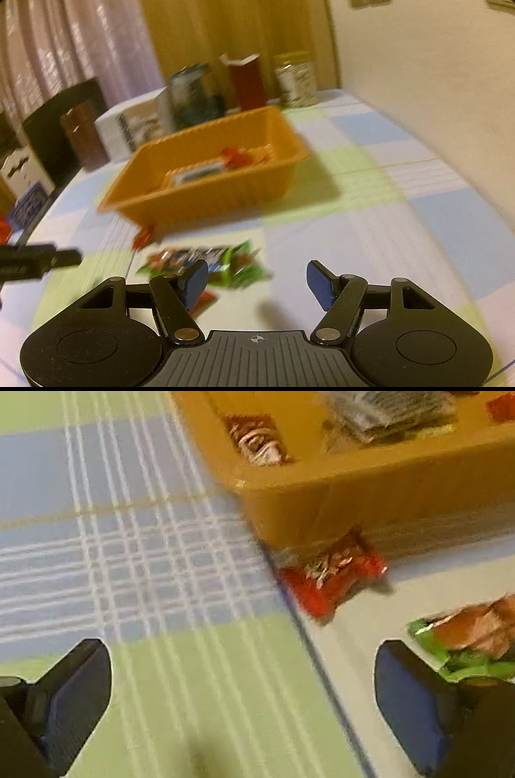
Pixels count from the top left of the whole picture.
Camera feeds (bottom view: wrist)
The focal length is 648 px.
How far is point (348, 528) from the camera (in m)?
0.284
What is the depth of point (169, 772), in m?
0.203
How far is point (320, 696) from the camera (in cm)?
23.1
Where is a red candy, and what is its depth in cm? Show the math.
Pixel: (334, 570)
Edge pixels: (296, 600), (369, 545)
Apparent span = sqrt((369 - 296)^2 + (600 - 545)^2) = 91 px
Actual span ≈ 3.8 cm
Depth = focal length * actual span / apparent span = 648 * 3.8 / 91 = 27.1 cm
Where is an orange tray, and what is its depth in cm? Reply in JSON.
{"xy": [444, 502], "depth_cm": 29.2}
